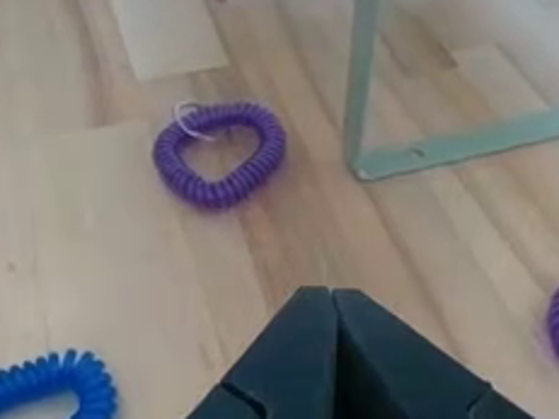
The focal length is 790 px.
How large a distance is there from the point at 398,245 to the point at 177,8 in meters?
0.18

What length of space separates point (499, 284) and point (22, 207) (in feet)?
0.55

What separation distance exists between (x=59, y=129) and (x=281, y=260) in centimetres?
11.1

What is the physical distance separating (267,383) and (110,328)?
0.18 meters

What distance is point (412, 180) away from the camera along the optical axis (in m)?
0.29

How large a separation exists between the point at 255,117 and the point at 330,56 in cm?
6.2

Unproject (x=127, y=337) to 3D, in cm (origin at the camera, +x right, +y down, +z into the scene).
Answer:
(-4.7, 3.9, 24.1)

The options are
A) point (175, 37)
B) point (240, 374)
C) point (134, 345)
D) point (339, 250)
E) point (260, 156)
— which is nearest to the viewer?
point (240, 374)

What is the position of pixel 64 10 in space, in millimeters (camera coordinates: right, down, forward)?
(-104, -96, 373)

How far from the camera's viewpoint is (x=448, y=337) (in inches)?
9.60

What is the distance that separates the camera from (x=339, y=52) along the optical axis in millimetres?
353

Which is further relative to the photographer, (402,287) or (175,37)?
(175,37)

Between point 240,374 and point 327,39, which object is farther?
point 327,39

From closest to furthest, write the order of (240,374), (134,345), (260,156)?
(240,374) < (134,345) < (260,156)

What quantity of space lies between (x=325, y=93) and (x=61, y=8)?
0.14 metres

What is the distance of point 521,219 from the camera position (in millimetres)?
281

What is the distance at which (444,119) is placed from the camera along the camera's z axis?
0.32m

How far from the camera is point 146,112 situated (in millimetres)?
319

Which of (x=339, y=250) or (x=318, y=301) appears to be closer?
(x=318, y=301)

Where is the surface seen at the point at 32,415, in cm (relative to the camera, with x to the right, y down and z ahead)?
(-6.9, 5.8, 22.0)

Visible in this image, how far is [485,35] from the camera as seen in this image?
1.194 ft

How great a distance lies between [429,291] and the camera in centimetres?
25.7

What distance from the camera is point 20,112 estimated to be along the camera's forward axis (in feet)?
1.04
